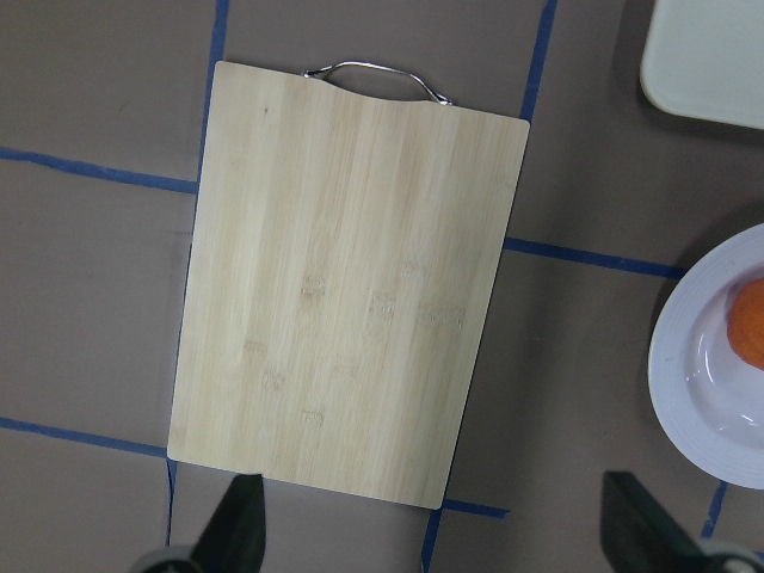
From the wrist camera, does the orange seen at 746,315 show up left or right of the gripper? Tell me briefly. Answer: Should be right.
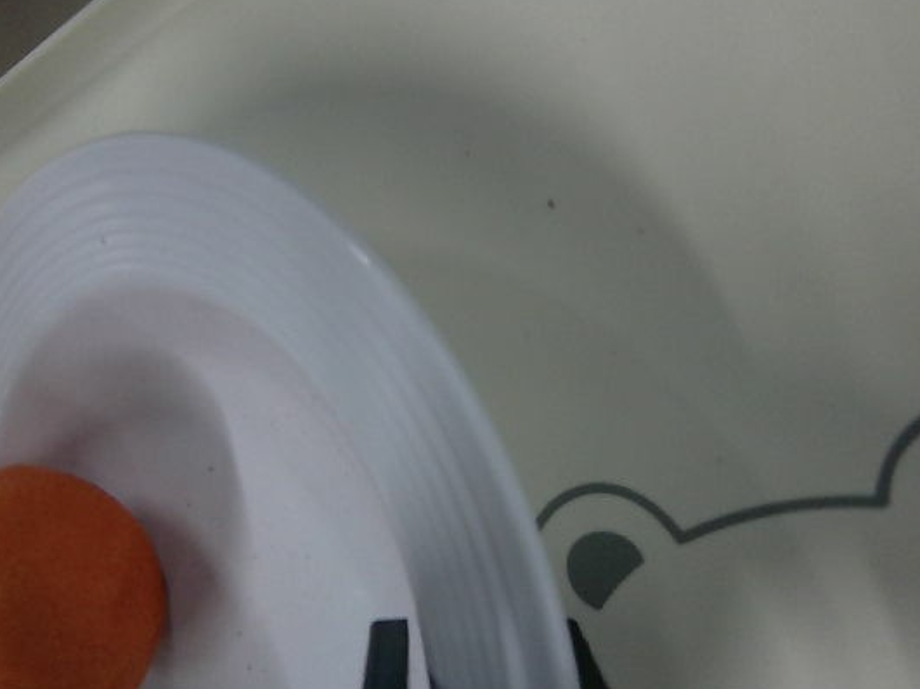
From the wrist camera, does the orange seen at 11,603 show up left or right of the gripper? Tell me briefly. Answer: Should be left.
